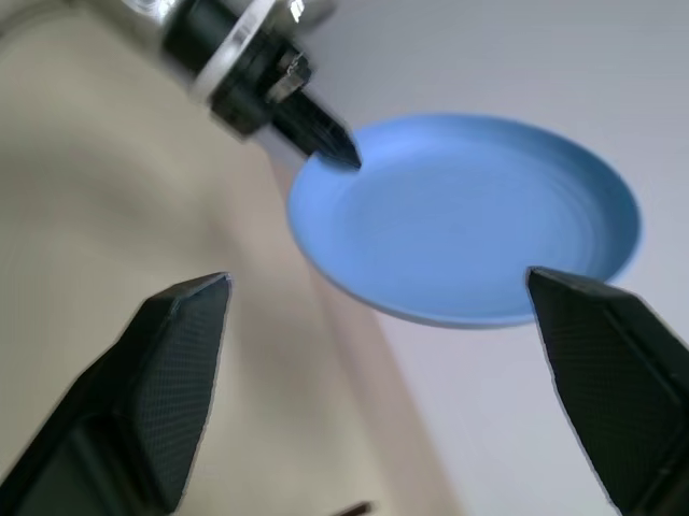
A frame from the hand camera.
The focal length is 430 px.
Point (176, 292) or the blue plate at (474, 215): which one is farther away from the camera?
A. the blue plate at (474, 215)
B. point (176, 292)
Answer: A
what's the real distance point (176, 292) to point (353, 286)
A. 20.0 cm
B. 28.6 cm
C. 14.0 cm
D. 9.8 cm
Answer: C
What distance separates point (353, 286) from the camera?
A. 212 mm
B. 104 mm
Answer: A
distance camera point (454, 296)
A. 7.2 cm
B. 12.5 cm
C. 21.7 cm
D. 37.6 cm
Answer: C
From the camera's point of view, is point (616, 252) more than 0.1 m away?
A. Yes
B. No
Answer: A
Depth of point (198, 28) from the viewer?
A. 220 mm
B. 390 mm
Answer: A
